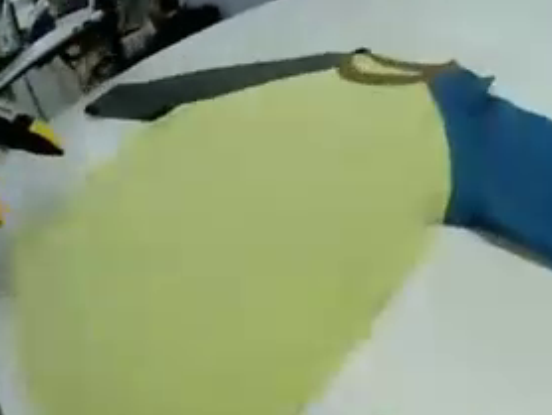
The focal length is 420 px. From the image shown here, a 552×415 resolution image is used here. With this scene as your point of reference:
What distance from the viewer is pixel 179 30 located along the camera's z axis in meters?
2.852

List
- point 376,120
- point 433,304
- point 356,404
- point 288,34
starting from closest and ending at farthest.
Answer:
point 356,404
point 433,304
point 376,120
point 288,34

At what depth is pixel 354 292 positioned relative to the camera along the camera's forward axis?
207mm

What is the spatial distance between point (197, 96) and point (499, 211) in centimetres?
39.9

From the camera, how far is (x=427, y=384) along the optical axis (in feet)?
0.521

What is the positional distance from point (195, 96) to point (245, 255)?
0.315 m

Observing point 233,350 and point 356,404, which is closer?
point 356,404

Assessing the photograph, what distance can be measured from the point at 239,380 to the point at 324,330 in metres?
0.049

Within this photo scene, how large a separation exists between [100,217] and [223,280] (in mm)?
176

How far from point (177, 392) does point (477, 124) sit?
0.883 feet

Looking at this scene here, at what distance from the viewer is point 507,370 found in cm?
14.9

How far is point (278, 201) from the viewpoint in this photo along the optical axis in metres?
0.288

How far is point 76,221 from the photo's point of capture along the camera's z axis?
1.214ft

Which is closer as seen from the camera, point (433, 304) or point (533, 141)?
point (433, 304)

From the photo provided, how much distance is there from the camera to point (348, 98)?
380mm

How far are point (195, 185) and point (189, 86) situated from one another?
0.265 metres

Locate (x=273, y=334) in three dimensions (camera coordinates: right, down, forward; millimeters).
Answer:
(-4, 63, 206)

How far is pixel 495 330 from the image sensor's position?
165 mm

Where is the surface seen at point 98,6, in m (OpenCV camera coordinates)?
(-0.423, -0.418, 0.787)

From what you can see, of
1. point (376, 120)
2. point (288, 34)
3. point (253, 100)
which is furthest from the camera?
point (288, 34)

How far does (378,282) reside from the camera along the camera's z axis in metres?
0.205

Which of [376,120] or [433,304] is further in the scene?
[376,120]

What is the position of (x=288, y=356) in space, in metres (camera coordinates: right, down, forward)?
(0.003, 0.070, 0.192)
